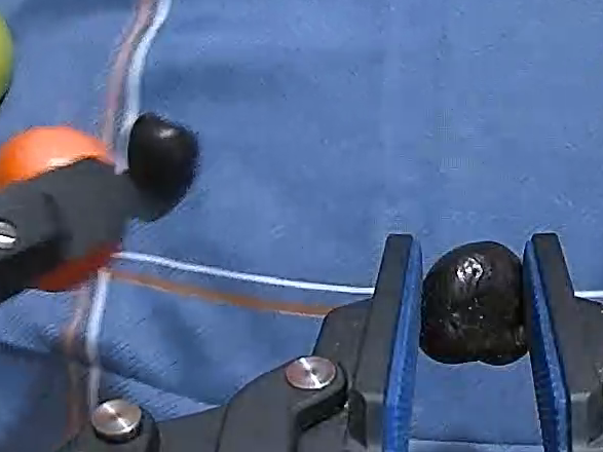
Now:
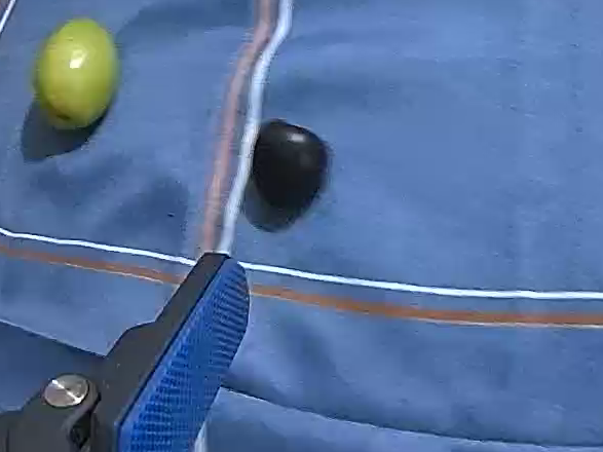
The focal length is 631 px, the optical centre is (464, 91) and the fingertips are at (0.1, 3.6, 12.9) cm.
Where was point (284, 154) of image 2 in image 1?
[156, 150]
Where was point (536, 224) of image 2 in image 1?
[396, 221]
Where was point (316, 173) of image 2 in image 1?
[188, 165]
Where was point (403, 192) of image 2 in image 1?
[271, 183]
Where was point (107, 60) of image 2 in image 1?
[1, 47]
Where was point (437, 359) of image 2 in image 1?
[301, 351]
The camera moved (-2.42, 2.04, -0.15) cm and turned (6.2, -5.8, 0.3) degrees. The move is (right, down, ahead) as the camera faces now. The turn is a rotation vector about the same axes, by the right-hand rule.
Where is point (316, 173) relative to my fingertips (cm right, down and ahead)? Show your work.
Match in image 1: (188, 165)
Lens distortion: too large to triangulate
Depth by eye ≈ 20.1 cm
Right of the camera = (x − centre x) × depth ÷ focal length = (316 − 464) × 20.1 ÷ 631 = -4.7 cm
Down from the camera = (y − centre y) × depth ÷ focal length = (173 − 91) × 20.1 ÷ 631 = 2.6 cm
From the fingertips = (right, down, depth) − fingertips = (-4.7, 2.6, 20.1) − (0.1, 3.6, 12.9) = (-4.8, -1.0, 7.2) cm
If I closed now, would that point be between the fingertips? no
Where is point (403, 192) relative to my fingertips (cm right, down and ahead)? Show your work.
Match in image 1: (271, 183)
Lens distortion: too large to triangulate
Depth by eye ≈ 20.2 cm
Right of the camera = (x − centre x) × depth ÷ focal length = (403 − 464) × 20.2 ÷ 631 = -2.0 cm
Down from the camera = (y − centre y) × depth ÷ focal length = (192 − 91) × 20.2 ÷ 631 = 3.2 cm
From the fingertips = (right, down, depth) − fingertips = (-2.0, 3.2, 20.2) − (0.1, 3.6, 12.9) = (-2.1, -0.4, 7.3) cm
If I closed now, would that point be between the fingertips? no
